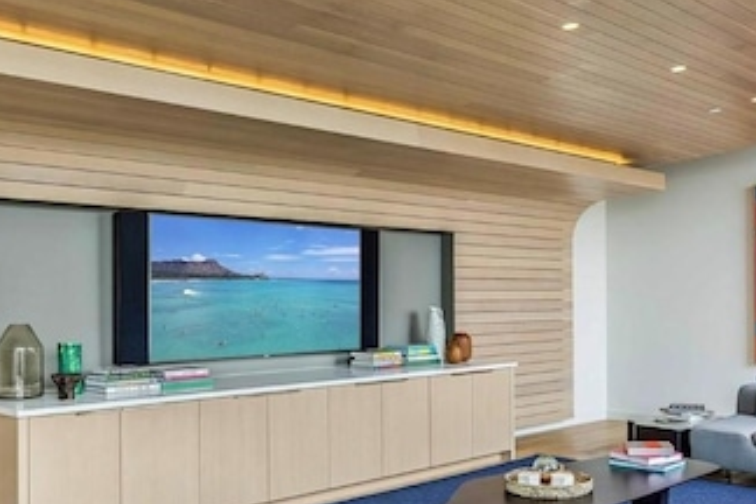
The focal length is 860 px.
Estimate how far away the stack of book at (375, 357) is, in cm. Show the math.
Edge pixels: (348, 358), (403, 358)
Physical span: about 38.9 cm
Span in the image = 403 - 348 = 55 px
Depth = focal length * physical span / span in the image = 860 * 38.9 / 55 = 608.3 cm
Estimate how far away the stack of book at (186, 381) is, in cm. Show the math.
Edge pixels: (159, 382), (213, 378)
Physical span: about 29.7 cm
Span in the image = sqrt((213 - 159)^2 + (382 - 378)^2) = 54 px
Depth = focal length * physical span / span in the image = 860 * 29.7 / 54 = 473.0 cm
